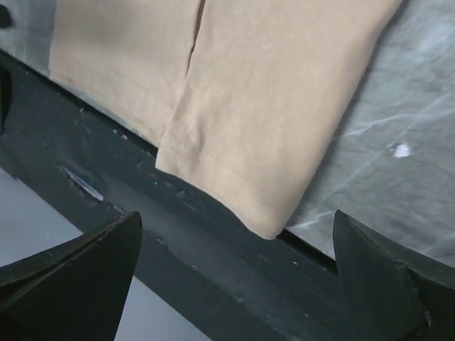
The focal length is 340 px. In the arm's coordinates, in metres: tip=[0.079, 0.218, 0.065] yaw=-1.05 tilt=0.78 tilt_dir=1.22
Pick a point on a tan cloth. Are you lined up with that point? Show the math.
Tan cloth: at (285, 43)
Going straight down, the gripper lands at: (278, 193)
Offset right in the image: about -0.004 m
Offset up in the image: about 0.077 m
Image right, in the arm's axes = (cos(yaw), sin(yaw)) = (cos(-1.05), sin(-1.05)) = (0.498, -0.867)
Image up, in the arm's axes = (-sin(yaw), cos(yaw)) = (0.867, 0.498)
Move = offset right * image right + offset up * image up = -0.004 * (0.498, -0.867) + 0.077 * (0.867, 0.498) = (0.065, 0.042) m
New position = tip + move = (0.079, 0.218) + (0.065, 0.042) = (0.144, 0.260) m
Distance to move = sqrt(0.065^2 + 0.042^2) = 0.077 m
Lined up (within 0.02 m)? 0.077 >= 0.02, so no
